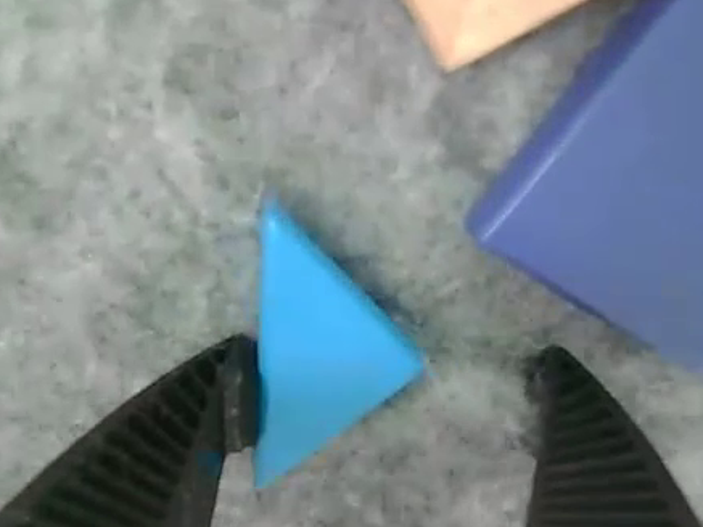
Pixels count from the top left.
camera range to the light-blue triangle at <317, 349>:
0.11 m
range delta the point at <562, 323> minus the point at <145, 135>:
0.02 m
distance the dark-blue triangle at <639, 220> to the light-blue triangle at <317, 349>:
0.05 m
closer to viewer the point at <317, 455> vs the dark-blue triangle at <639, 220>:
the dark-blue triangle at <639, 220>
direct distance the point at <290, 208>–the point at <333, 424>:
0.04 m
